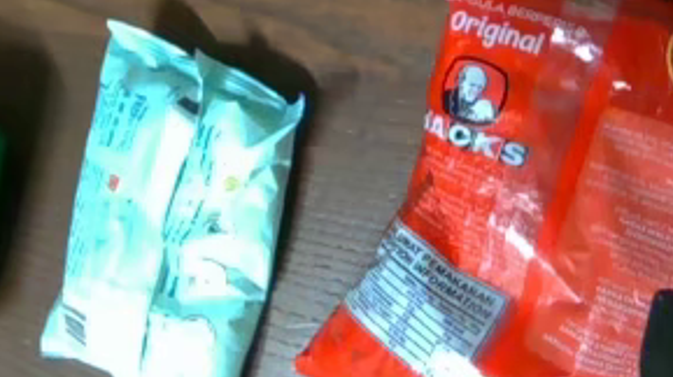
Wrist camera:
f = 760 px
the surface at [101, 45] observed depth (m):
0.28
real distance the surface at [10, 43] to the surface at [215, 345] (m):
0.15
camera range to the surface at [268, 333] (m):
0.26
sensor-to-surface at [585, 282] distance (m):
0.19
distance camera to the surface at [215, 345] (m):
0.25
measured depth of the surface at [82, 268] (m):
0.25
